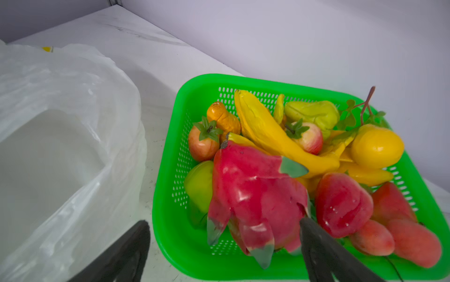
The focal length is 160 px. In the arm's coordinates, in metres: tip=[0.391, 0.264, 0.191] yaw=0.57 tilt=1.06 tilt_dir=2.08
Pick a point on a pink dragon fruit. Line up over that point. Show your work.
Pink dragon fruit: at (253, 195)
Spot straight below the gripper: (214, 234)
Offset right in the image ≈ 0.033 m
Offset up in the image ≈ 0.027 m
Image right, in the arm's axes = (cos(yaw), sin(yaw)) = (cos(0.57), sin(0.57)) = (0.842, 0.540)
Image up, in the arm's axes = (-sin(yaw), cos(yaw)) = (-0.540, 0.842)
Move = offset right * image right + offset up * image up = 0.033 * (0.842, 0.540) + 0.027 * (-0.540, 0.842) = (0.013, 0.041) m
New position = tip + move = (0.391, 0.264) + (0.013, 0.041) = (0.404, 0.305) m
Length of the move = sqrt(0.013^2 + 0.041^2) = 0.043 m
Lined up before the move (within 0.02 m)? 0.043 >= 0.02, so no
